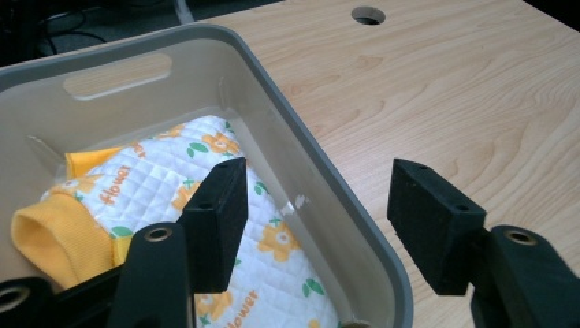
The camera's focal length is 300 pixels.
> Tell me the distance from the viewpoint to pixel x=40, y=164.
0.240 metres
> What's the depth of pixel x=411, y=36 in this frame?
0.399 metres
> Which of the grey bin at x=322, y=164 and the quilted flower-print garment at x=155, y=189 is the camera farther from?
the quilted flower-print garment
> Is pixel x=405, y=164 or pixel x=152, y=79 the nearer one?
pixel x=405, y=164
